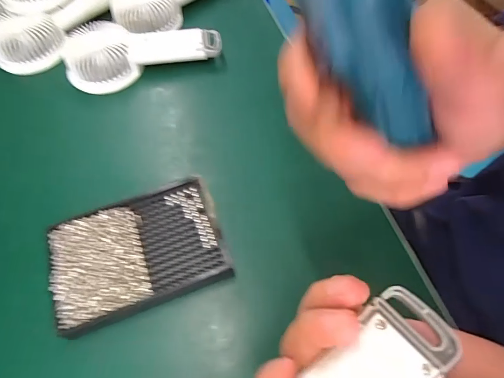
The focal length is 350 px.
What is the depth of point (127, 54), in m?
0.389
